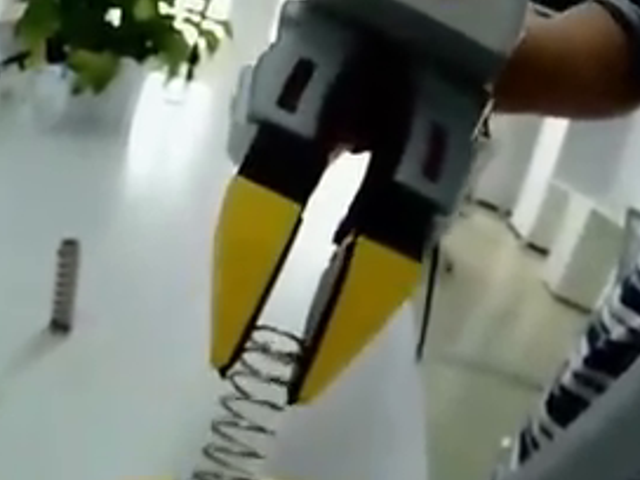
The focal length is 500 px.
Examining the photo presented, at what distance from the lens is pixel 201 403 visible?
252mm

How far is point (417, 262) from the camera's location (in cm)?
14.0

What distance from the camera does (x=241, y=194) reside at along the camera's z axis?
129 mm

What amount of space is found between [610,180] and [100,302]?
15.794ft

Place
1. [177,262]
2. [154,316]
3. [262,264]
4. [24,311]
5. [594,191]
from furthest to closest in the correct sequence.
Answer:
[594,191] > [177,262] > [154,316] > [24,311] > [262,264]

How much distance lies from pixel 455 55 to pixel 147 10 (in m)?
0.68

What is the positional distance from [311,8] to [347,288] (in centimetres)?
10.5

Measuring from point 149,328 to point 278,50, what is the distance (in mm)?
210

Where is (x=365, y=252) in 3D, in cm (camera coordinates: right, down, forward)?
(1.2, 0.3, 13.4)

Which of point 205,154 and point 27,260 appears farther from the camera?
point 205,154

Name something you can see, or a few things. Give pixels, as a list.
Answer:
- spring (238, 431)

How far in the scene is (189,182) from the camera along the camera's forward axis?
622 millimetres

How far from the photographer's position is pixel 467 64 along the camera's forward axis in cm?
17.0

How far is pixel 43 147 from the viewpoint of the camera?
59.6cm

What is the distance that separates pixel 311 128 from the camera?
0.15m

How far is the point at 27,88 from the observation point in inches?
27.32

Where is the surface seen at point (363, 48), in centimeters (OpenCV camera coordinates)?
(1.8, -6.9, 17.2)

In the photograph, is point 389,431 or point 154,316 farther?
point 154,316
